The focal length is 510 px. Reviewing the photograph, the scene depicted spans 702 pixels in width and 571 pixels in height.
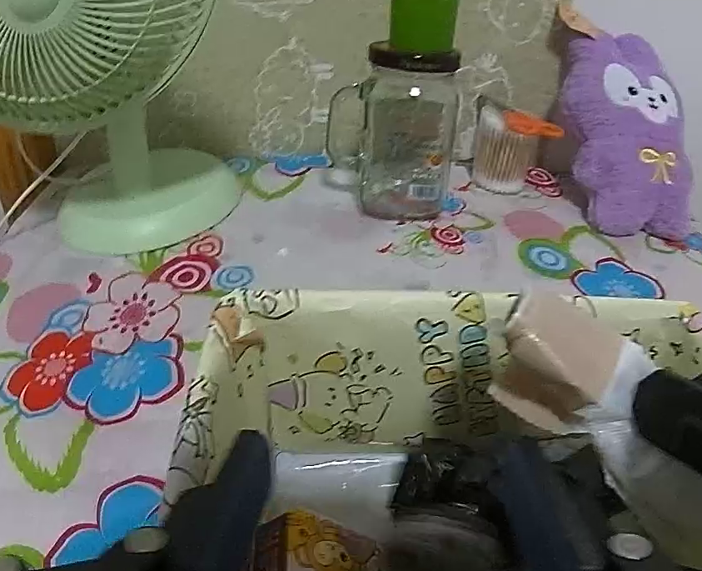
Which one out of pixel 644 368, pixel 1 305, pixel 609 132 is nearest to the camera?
pixel 644 368

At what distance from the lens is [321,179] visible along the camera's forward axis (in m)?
0.488

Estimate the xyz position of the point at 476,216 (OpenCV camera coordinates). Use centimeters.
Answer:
(11.0, -6.1, 43.9)

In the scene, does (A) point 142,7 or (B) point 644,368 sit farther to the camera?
(A) point 142,7

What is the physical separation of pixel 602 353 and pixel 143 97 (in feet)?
1.021

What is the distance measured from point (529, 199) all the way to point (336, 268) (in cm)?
22.3

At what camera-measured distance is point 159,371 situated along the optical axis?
0.918 feet

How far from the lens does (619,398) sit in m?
0.118

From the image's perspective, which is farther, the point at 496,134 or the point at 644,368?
the point at 496,134

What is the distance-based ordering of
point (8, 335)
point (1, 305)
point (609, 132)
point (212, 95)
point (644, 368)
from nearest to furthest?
point (644, 368), point (8, 335), point (1, 305), point (609, 132), point (212, 95)

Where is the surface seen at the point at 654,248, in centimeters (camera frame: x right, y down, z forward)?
(28.2, -3.7, 41.8)

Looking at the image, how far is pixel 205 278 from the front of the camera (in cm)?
35.3

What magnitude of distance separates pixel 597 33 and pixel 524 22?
7.8 cm

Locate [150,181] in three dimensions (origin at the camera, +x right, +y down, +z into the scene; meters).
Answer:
(-0.178, -0.093, 0.423)

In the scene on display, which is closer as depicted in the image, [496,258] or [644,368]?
[644,368]

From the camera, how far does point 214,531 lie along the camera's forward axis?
73 mm

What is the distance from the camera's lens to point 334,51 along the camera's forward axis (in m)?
0.474

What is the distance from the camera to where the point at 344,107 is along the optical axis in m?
0.500

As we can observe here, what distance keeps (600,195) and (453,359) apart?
1.053 ft

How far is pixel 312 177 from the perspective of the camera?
49.1 centimetres

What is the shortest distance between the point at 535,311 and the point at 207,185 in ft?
1.187

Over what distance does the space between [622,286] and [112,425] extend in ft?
1.211

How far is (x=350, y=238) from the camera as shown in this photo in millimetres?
401
